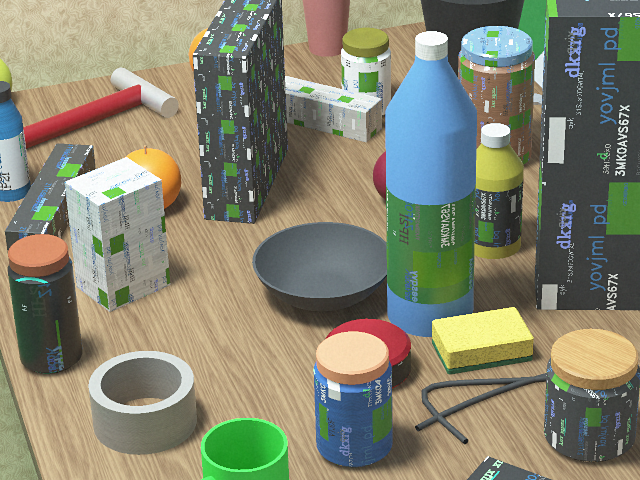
(1) Depth estimate for the jar at (592,395), please.
Options: 3.30 m | 1.63 m | 0.81 m | 0.40 m
Solution: 1.63 m
(2) Any idea how far the spot at (282,370) is from the jar at (592,395)?
Options: 0.16 m | 0.33 m
Solution: 0.33 m
(3) The sponge at (482,340): more than 3 m from the lens or not?
Options: No | Yes
Solution: No
